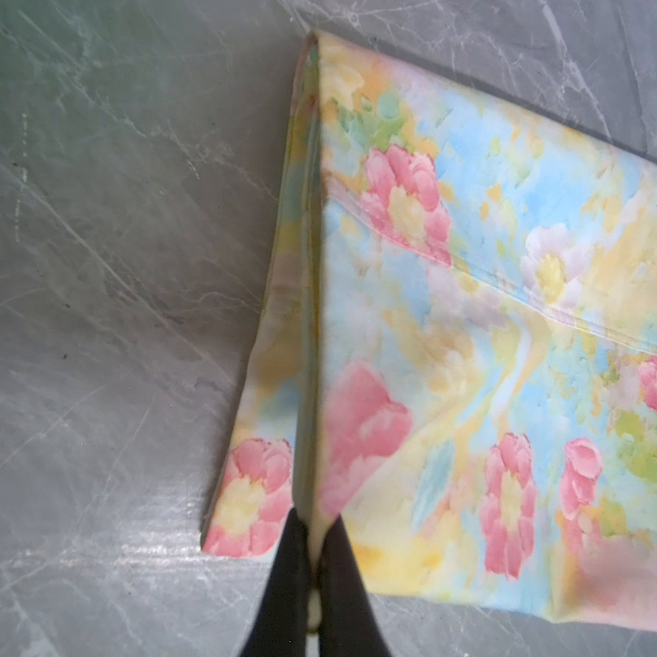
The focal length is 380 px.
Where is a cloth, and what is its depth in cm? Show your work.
Location: (540, 344)
Edge pixels: (533, 614), (626, 152)
Apparent span = √((626 - 533)² + (614 - 152)²) = 471 px
Actual span ≈ 22.5 cm
Depth = focal length × actual span / apparent span = 380 × 22.5 / 471 = 18.2 cm
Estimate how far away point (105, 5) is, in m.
0.14
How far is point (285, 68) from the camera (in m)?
0.16
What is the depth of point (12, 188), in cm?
12.9
